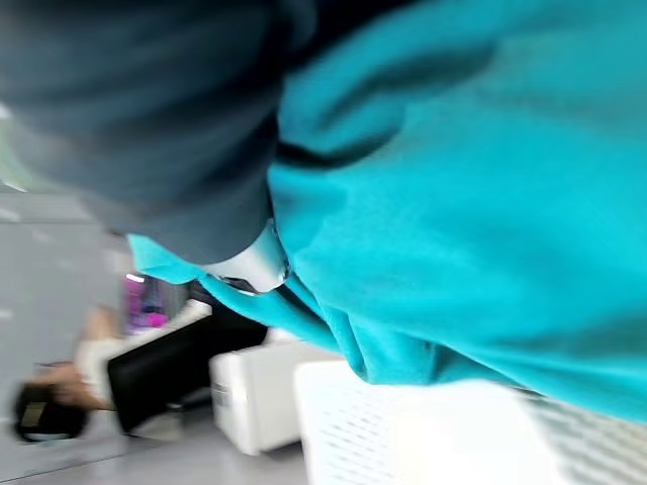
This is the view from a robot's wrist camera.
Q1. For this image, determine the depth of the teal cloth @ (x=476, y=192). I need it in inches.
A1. 2.9 inches

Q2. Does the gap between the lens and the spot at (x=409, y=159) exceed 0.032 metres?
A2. yes

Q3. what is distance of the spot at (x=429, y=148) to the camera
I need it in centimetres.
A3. 7.2 centimetres

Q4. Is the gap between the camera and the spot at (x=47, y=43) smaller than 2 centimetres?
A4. no

